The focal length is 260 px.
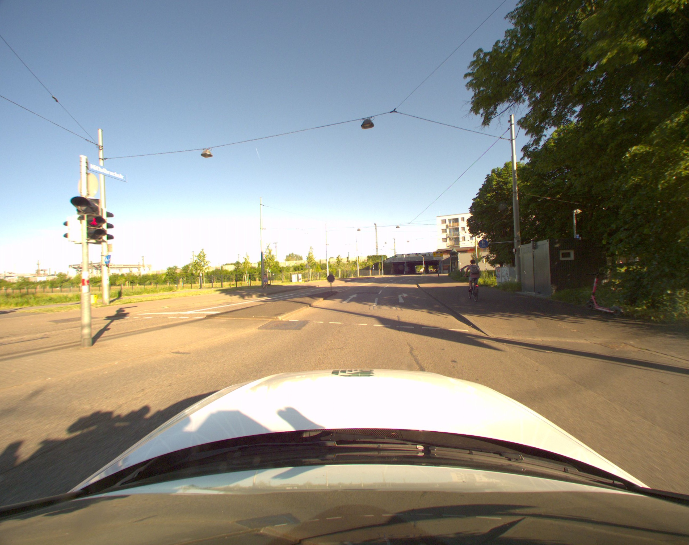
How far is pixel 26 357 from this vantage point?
16.0 feet

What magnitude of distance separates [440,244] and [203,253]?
211 ft

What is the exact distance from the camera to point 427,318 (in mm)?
8419

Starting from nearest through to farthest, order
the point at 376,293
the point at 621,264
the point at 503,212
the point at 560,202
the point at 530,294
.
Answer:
the point at 621,264 < the point at 530,294 < the point at 376,293 < the point at 560,202 < the point at 503,212

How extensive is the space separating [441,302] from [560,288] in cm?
526

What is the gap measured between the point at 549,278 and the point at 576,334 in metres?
7.11

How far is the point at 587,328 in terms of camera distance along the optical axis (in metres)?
6.32

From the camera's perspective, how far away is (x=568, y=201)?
21.2 m

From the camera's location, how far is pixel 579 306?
349 inches

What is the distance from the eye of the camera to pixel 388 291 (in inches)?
808

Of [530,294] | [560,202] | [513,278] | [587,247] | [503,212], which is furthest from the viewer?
[503,212]

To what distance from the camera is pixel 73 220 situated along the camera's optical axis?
588 cm

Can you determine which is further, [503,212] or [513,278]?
[503,212]

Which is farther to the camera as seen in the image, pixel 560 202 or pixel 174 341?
pixel 560 202

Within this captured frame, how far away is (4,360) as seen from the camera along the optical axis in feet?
15.5

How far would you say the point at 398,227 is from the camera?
39175 mm

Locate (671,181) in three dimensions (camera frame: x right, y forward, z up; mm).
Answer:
(8131, 6497, 2232)

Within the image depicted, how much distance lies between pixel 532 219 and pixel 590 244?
61.0ft

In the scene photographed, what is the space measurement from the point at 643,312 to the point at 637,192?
3.15 metres

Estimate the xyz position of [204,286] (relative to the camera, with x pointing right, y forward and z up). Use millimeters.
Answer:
(-20425, 36450, -2128)

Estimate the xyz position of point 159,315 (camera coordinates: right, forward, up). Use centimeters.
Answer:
(-867, 1177, -201)

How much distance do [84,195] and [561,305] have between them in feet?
47.0

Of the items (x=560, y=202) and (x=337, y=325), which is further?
(x=560, y=202)
